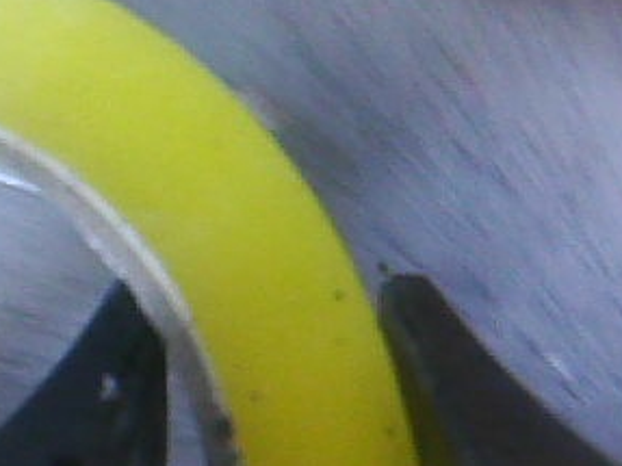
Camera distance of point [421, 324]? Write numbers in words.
Four inches.
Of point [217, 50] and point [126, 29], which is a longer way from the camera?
Point [217, 50].
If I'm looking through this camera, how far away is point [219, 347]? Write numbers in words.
Four inches.
